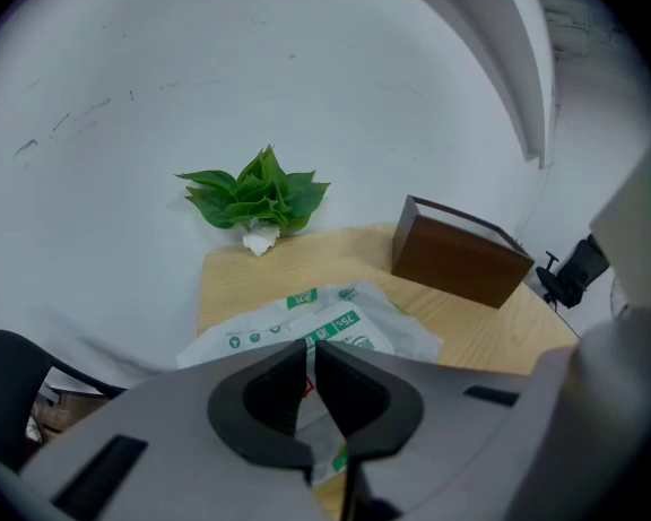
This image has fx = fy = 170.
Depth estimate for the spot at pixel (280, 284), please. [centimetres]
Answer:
~21.4cm
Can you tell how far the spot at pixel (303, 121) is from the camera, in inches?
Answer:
~8.6in
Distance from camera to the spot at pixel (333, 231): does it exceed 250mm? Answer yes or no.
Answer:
yes
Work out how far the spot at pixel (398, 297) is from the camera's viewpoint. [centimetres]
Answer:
~21.7cm
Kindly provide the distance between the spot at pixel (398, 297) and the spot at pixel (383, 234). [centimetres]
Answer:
~18.1cm
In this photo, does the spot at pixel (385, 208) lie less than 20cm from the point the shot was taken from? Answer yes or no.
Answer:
no
